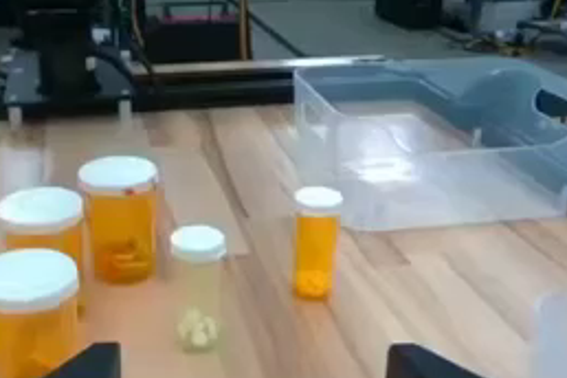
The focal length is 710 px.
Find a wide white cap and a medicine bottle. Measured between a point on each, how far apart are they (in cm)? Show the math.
Wide white cap: pixel (36, 212), depth ≈ 36.8 cm
Medicine bottle: pixel (119, 179), depth ≈ 40.9 cm
Offset across the image ≈ 4.4 cm
Depth offset = 40.9 − 36.8 = 4.1 cm
Total distance = √(offset across the image² + depth offset²) = √(4.4² + 4.1²) = 6.0 cm
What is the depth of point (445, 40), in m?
4.117
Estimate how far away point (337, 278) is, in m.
0.442
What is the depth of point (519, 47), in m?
4.281
